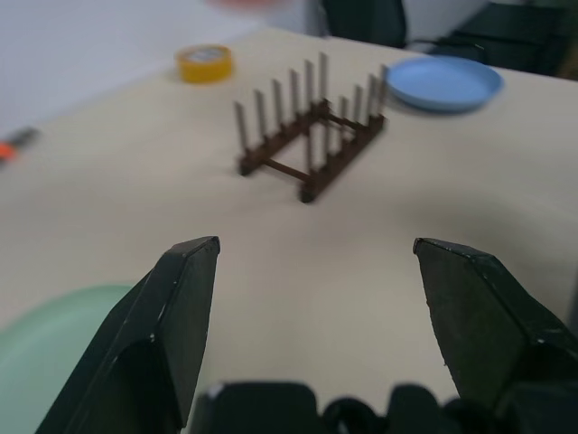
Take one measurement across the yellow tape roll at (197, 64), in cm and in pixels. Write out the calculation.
Real size ≈ 9.8 cm
Edge pixels: (177, 64), (232, 64)
Apparent size = 232 − 177 = 55 px
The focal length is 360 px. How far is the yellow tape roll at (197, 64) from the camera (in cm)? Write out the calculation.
Distance from the camera = focal length × real size ÷ apparent size = 360 × 9.8 ÷ 55 = 64.1 cm
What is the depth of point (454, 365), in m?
0.081
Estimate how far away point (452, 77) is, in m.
0.589
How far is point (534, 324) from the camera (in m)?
0.063
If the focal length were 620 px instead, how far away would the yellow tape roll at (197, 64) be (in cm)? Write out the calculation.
Distance from the camera = focal length × real size ÷ apparent size = 620 × 9.8 ÷ 55 = 110.5 cm
